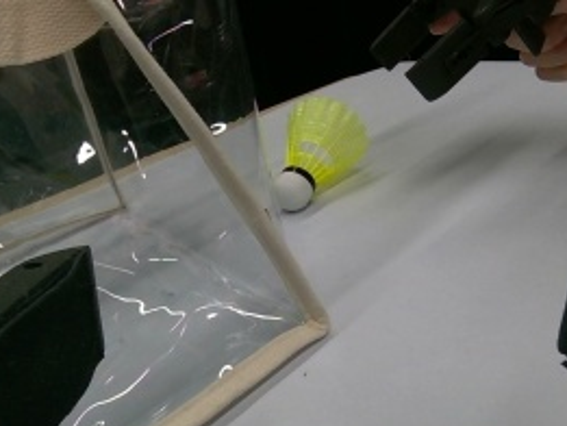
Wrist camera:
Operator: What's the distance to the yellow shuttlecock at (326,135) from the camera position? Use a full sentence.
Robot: The yellow shuttlecock at (326,135) lies at roughly 33.5 cm from the camera.
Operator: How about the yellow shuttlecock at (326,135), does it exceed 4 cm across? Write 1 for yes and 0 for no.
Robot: 1
